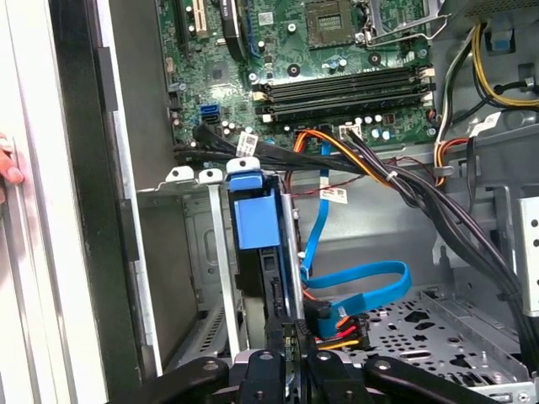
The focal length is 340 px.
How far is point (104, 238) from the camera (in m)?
0.164
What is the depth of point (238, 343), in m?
0.184
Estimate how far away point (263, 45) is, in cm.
30.2
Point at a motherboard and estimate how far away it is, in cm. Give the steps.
Position in the image: (268, 69)
Endpoints: (166, 74), (433, 74)
Size in pixels = 433 - 166 = 267 px
Physical size ≈ 24.2 cm
Distance from the camera = focal length * physical size / size in pixels = 340 * 24.2 / 267 = 30.8 cm
